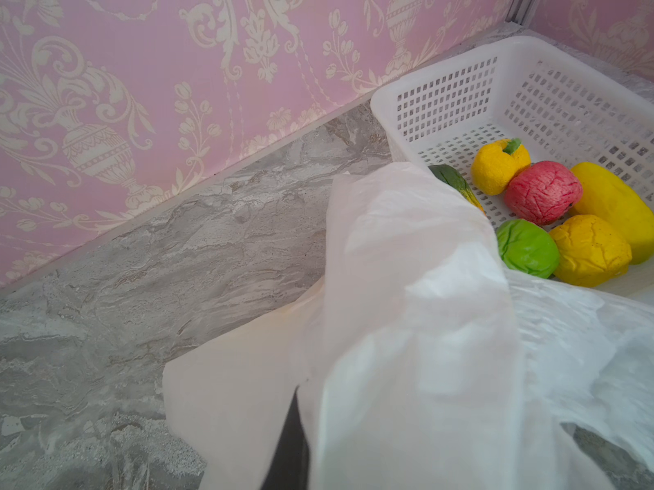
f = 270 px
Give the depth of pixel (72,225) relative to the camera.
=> 441 mm
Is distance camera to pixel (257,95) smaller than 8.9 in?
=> Nope
